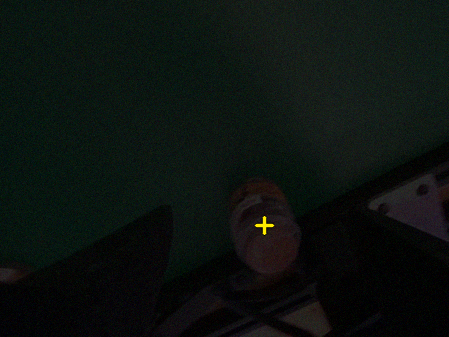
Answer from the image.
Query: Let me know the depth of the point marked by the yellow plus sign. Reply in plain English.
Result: The point marked by the yellow plus sign appears at a camera distance of 177 mm.
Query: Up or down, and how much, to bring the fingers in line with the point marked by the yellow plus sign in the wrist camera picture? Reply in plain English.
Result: In gripper coordinates, the vertical delta from the gripper's pointing axis to the point marked by the yellow plus sign is 37 mm down.
